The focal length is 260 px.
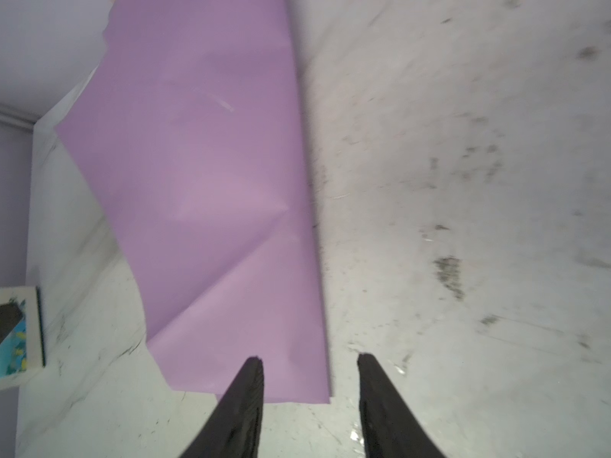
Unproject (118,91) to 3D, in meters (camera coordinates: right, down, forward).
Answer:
(-0.183, -0.126, 0.250)

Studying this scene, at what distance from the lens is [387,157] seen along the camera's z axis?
194mm

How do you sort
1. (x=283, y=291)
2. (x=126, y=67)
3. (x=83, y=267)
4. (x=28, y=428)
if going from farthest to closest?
(x=28, y=428), (x=83, y=267), (x=126, y=67), (x=283, y=291)

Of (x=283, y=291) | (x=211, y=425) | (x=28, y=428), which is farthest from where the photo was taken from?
(x=28, y=428)

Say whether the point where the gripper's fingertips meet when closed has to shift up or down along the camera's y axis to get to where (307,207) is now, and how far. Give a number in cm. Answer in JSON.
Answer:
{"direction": "up", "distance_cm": 6.5}

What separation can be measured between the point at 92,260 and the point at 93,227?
49mm

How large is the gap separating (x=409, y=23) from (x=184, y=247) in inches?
9.69

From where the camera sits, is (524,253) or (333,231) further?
(333,231)

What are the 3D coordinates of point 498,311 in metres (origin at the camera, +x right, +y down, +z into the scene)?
(0.117, 0.047, 0.156)

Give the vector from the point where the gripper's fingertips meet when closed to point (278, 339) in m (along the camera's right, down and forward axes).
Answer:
(-0.021, 0.035, 0.115)

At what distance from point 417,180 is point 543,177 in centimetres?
6.9

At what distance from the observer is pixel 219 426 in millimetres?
65

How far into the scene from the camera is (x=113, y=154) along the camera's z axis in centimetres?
25.1

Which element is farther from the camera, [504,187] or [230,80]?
[230,80]

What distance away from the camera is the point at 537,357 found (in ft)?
0.481

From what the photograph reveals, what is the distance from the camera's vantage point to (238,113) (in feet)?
0.699

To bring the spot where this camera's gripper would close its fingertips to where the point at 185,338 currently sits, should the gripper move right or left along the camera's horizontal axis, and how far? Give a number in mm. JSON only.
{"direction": "left", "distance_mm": 94}

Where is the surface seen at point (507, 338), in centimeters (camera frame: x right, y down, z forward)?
(12.0, 6.1, 15.4)

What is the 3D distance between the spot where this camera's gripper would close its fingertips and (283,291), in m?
0.115

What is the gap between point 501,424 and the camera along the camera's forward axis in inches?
6.00

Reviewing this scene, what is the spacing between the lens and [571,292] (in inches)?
5.57

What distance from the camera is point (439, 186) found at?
17.6 cm

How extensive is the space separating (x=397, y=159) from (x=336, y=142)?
53 millimetres

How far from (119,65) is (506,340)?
384 millimetres

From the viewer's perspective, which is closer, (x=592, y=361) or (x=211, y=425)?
(x=211, y=425)

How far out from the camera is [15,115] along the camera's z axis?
1.818ft

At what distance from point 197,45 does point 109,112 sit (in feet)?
0.367
